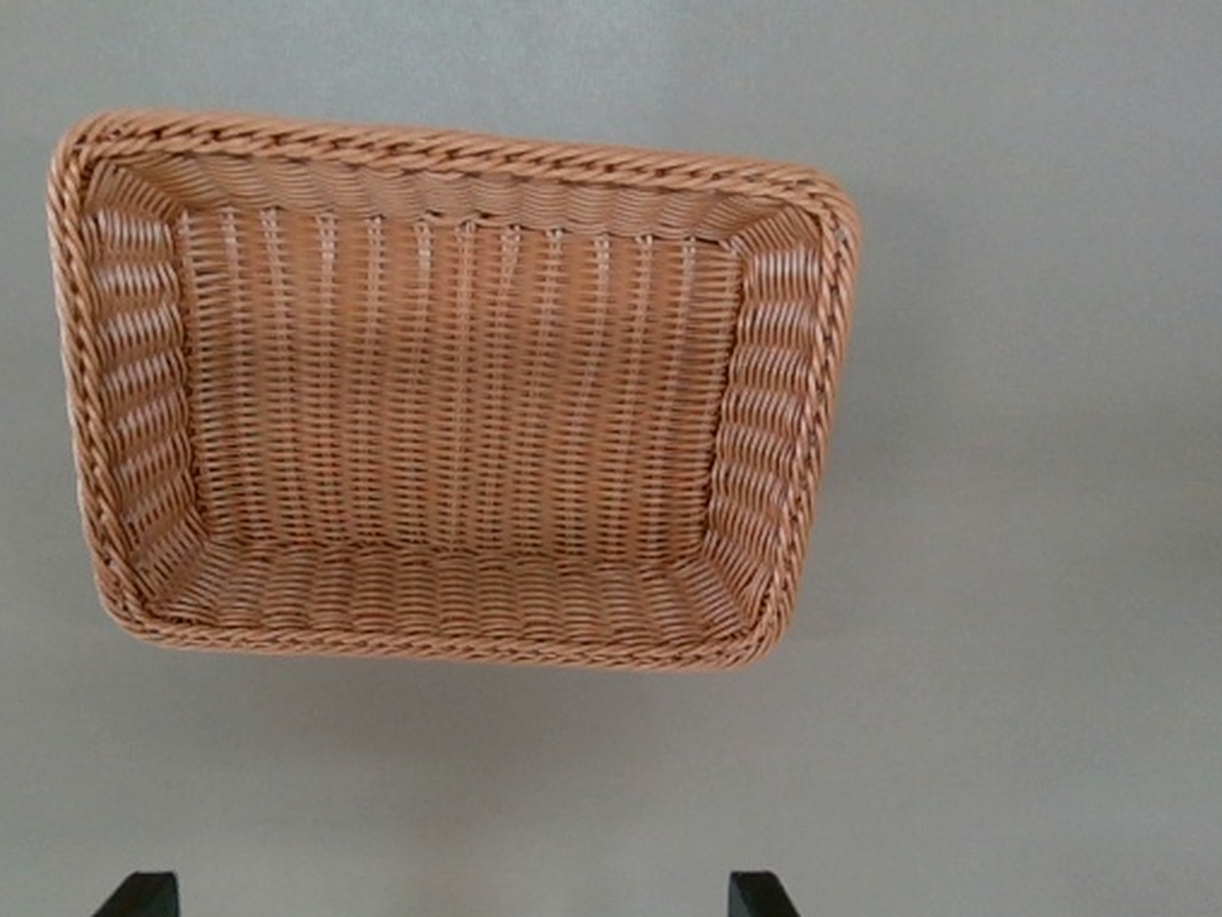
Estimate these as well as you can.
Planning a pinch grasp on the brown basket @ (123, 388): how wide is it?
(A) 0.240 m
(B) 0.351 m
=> (A) 0.240 m
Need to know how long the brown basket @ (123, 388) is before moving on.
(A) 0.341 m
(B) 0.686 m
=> (A) 0.341 m
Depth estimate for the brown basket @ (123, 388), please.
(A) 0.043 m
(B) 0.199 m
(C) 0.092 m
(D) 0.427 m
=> (D) 0.427 m
